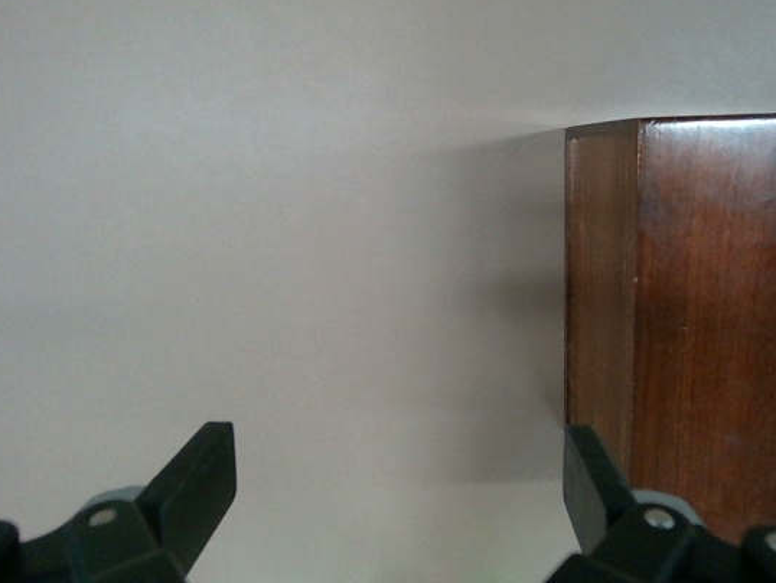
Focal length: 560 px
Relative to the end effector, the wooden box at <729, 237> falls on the right.
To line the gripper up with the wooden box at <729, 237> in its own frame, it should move 21.8 cm to the right and 4.6 cm up.
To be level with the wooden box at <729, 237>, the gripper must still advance 23.4 cm.
